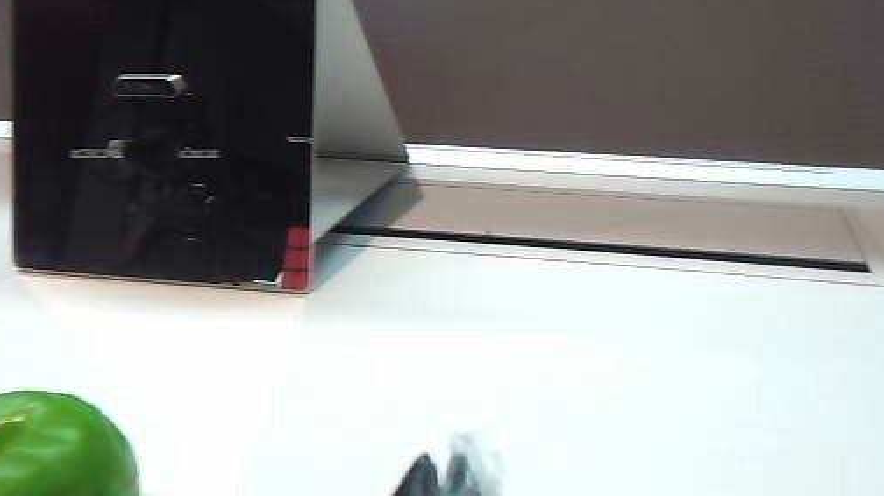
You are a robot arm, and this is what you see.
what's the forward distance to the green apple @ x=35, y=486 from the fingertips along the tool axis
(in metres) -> 0.093 m
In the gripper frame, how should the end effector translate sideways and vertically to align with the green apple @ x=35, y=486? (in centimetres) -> left by 14.4 cm, down by 13.5 cm
